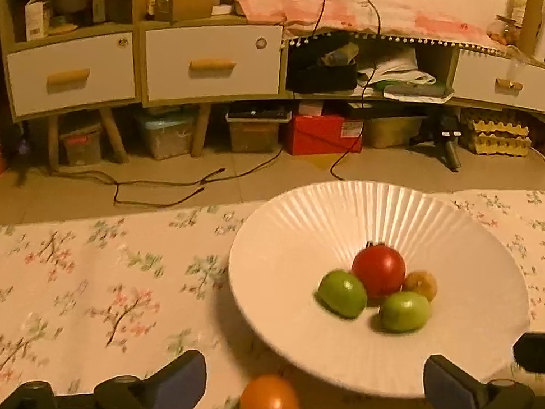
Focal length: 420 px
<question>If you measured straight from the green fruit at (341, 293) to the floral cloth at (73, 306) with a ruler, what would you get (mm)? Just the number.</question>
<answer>195</answer>
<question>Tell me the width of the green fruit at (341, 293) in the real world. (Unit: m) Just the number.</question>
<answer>0.035</answer>
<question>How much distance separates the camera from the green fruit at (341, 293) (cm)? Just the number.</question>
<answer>27.8</answer>
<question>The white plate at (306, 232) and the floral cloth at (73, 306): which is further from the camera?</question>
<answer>white plate</answer>
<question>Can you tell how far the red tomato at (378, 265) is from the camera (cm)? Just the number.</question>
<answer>29.0</answer>
